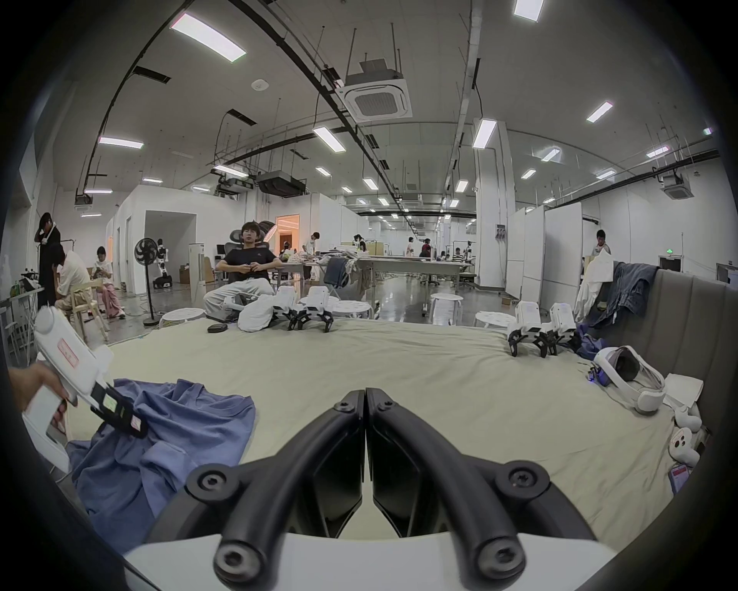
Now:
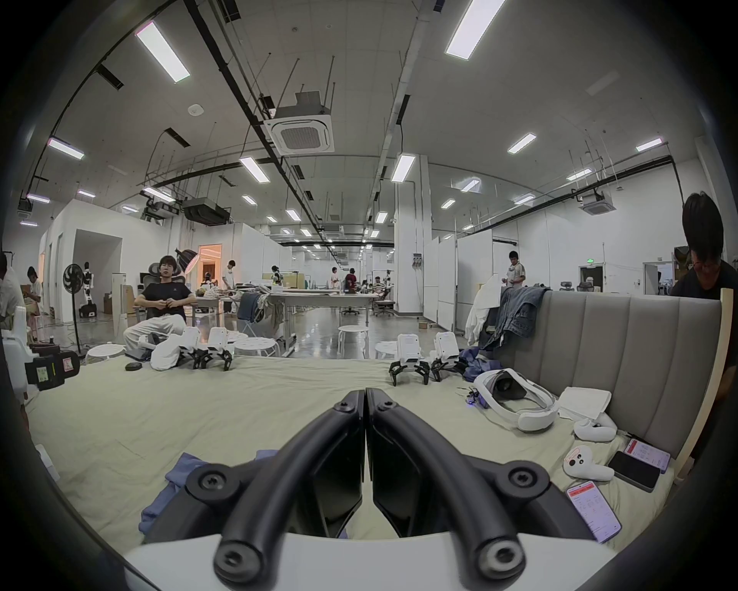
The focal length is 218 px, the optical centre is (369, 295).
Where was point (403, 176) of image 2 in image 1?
[485, 141]
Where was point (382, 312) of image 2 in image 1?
[462, 284]
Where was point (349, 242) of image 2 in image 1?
[426, 212]
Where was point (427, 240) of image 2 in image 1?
[510, 211]
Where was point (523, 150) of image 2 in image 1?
[601, 119]
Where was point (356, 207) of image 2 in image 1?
[433, 176]
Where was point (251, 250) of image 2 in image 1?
[328, 220]
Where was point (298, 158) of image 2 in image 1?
[372, 127]
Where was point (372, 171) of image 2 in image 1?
[449, 137]
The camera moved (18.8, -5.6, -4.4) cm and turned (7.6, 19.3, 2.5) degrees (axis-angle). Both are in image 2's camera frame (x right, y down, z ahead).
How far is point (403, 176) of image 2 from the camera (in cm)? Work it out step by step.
Same point in image 1: (485, 141)
Lens distortion: too large to triangulate
Depth by eye ≈ 451.5 cm
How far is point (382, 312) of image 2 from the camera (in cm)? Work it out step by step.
Same point in image 1: (462, 284)
Lens distortion: small
Without the rotation = (462, 284) rotated by (-7.6, -19.3, -2.5) degrees = (384, 311)
Shift in x = 384 − 382 = 2 px, too small to triangulate
Depth by eye ≈ 674.1 cm
